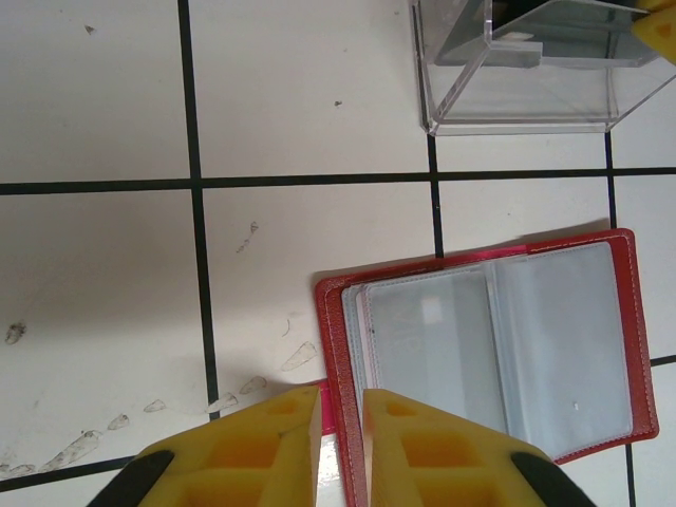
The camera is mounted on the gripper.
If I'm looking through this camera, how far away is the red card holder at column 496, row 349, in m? 0.183 metres
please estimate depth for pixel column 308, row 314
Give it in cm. 16.8 centimetres
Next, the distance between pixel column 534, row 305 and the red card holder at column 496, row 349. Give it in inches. 1.1 inches
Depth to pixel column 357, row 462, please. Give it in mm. 169 millimetres
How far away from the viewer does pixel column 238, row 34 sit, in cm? 16.2 centimetres
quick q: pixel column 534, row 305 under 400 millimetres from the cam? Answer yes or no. yes
